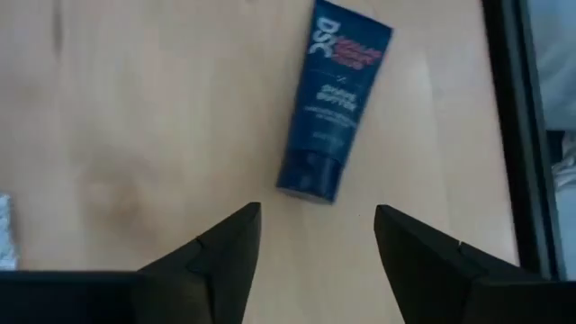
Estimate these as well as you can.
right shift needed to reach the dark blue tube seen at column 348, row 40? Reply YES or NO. YES
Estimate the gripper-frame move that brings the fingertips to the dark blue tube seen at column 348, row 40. right by 0.7 inches / up by 2.5 inches / forward by 2.4 inches
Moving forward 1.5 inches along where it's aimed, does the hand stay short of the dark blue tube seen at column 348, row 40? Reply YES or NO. YES
